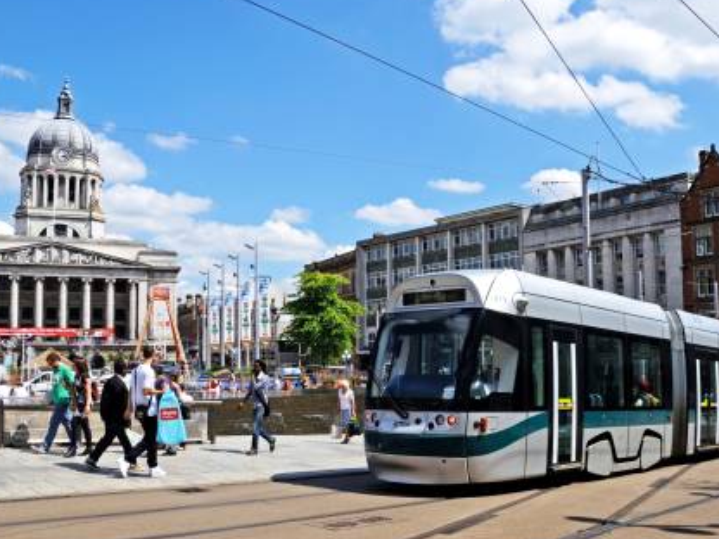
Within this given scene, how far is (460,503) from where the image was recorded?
11.7 metres

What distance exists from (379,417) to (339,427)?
12.4 m

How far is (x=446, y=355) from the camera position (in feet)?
40.4

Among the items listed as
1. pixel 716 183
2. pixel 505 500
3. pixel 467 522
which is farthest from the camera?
pixel 716 183

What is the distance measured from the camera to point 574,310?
14058mm

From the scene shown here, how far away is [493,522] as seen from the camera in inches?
396

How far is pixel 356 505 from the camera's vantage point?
11.5 metres

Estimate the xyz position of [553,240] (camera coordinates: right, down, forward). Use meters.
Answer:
(16.08, -2.36, 77.32)

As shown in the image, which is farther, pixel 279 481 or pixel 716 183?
pixel 716 183

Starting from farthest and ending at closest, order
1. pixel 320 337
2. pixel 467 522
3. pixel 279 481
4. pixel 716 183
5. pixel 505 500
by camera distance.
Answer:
1. pixel 320 337
2. pixel 716 183
3. pixel 279 481
4. pixel 505 500
5. pixel 467 522

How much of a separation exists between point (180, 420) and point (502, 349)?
731 centimetres

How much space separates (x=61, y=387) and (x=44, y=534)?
7847 mm

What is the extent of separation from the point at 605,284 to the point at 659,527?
64859 mm

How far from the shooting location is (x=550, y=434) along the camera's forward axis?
12990 mm

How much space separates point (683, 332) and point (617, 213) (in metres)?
55.9

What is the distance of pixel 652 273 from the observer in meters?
68.0

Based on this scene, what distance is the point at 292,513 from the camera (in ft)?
35.3

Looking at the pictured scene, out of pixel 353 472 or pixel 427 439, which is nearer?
pixel 427 439

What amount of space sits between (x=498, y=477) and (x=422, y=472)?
1.00 metres

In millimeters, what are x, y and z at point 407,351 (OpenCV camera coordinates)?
(648, 1117, 12794)

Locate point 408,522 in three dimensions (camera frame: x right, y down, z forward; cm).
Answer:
(53, 272, 1007)

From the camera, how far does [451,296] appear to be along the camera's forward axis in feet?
41.7

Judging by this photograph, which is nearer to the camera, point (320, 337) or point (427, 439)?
point (427, 439)
